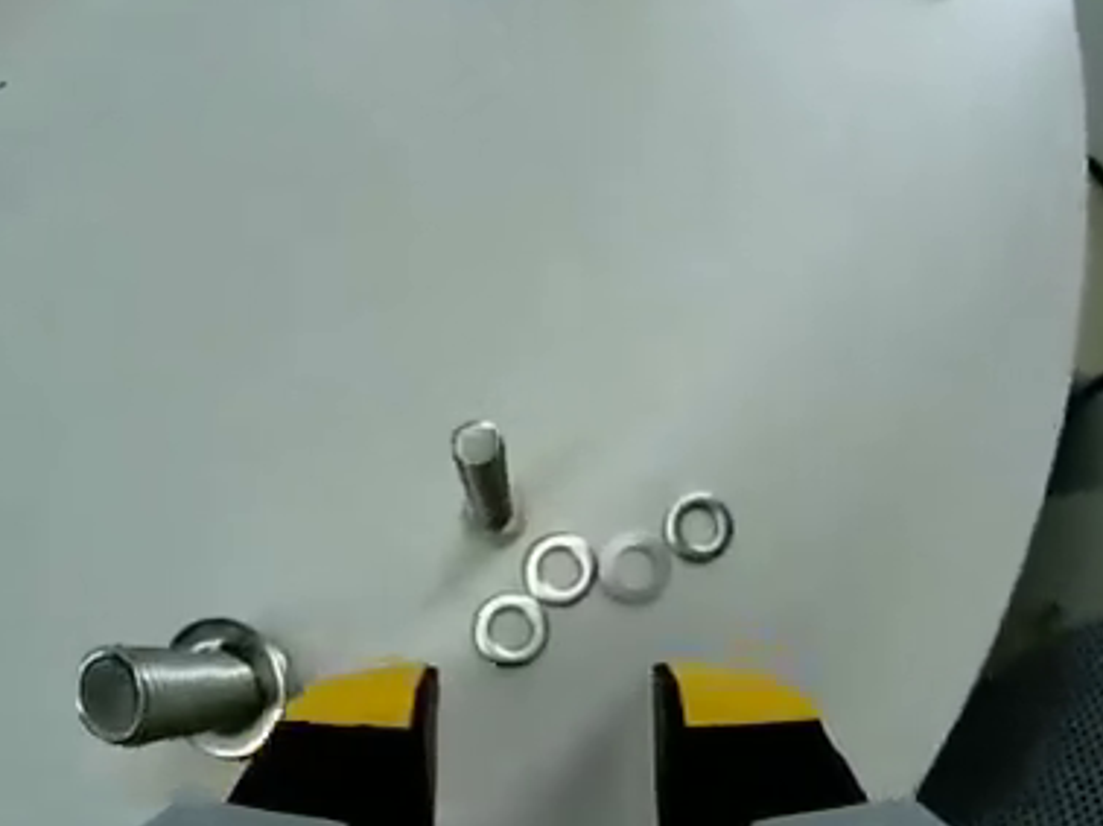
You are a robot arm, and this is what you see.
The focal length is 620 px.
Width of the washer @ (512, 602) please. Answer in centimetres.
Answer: 1.9
